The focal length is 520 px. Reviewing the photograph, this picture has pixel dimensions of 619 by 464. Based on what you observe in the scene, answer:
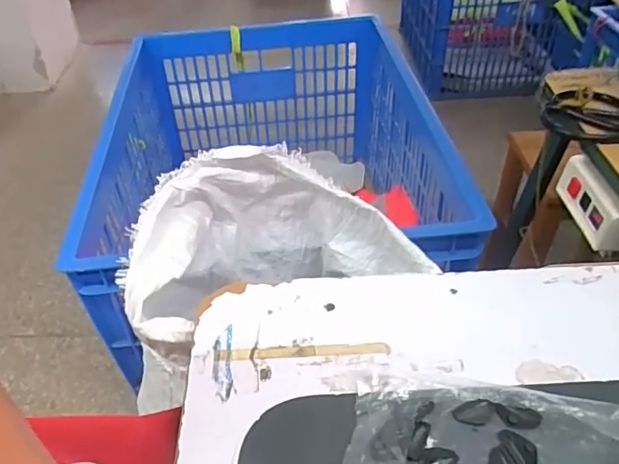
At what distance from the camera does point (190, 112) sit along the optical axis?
137.6cm

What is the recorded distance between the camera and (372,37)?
1.29 m

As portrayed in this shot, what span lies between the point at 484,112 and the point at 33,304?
1.57 meters

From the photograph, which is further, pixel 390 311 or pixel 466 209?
pixel 466 209

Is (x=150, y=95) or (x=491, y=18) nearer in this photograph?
(x=150, y=95)

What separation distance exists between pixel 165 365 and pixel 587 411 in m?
0.37

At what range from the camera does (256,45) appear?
1.27 metres

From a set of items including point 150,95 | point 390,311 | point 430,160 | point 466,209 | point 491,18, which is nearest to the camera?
point 390,311

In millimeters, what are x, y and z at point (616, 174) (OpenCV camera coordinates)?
(316, -60, 554)

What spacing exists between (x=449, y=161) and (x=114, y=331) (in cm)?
63.1

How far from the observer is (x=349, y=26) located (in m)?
1.29

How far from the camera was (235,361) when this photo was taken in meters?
0.40

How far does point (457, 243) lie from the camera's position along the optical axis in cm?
75.8

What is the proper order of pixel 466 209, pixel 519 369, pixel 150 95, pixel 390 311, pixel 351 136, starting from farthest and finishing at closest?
pixel 351 136
pixel 150 95
pixel 466 209
pixel 390 311
pixel 519 369

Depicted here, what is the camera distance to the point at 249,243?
713mm

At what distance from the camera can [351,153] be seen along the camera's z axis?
149.7 cm

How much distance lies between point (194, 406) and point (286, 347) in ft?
0.27

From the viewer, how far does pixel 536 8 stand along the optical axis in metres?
1.93

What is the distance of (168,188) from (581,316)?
437mm

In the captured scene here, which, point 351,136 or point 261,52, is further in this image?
point 351,136

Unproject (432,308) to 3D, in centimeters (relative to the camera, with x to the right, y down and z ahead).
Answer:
(10.0, 6.2, 43.2)

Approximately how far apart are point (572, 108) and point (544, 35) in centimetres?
160.9

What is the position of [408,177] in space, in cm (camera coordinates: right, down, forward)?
(20.7, -11.6, 110.7)
